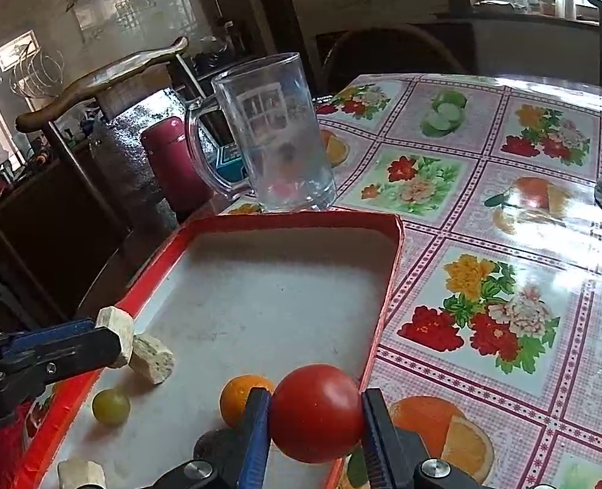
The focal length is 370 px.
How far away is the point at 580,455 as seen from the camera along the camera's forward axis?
12.5 centimetres

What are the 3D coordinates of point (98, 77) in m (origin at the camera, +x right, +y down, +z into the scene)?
(-0.414, -0.360, 0.638)

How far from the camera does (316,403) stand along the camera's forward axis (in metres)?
0.10

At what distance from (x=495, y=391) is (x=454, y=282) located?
0.291 ft

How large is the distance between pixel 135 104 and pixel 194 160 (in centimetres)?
49.7

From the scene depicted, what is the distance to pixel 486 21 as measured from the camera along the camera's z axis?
1188mm

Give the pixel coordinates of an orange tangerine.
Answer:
[242,397]

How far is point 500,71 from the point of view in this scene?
1272 mm

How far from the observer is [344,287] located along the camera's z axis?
0.867ft

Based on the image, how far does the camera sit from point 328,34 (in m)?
1.65

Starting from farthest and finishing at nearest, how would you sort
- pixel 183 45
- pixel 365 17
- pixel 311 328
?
pixel 365 17, pixel 183 45, pixel 311 328

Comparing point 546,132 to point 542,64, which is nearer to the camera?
point 546,132

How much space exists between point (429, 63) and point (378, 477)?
171.4 centimetres

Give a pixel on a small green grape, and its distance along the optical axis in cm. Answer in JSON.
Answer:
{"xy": [111, 406], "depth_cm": 21.0}

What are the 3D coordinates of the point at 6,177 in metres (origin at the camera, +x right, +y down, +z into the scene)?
(-0.984, -0.273, 0.963)

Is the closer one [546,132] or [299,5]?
[546,132]

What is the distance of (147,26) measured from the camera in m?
1.28

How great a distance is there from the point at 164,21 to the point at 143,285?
1494 millimetres

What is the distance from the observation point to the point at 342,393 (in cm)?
10.4

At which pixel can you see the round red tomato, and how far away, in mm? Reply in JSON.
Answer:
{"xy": [316, 413], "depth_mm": 100}
